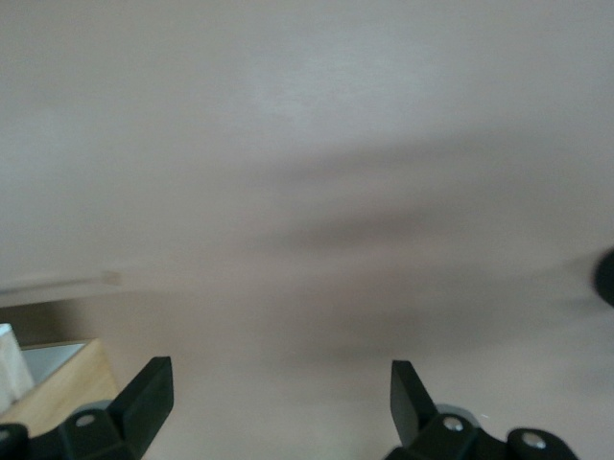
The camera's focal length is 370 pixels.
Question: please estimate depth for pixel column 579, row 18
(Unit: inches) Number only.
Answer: 16.1

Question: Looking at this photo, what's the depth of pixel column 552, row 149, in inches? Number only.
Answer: 17.8

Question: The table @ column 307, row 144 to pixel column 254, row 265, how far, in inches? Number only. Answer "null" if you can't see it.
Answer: 7.4

